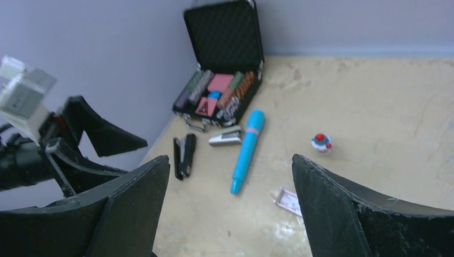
Operator: Before I do anything, I need to know how wide the black stapler is.
Robot: 61mm
Operator: Depth comparison between the chip case and the black stapler: which is farther?
Robot: The chip case
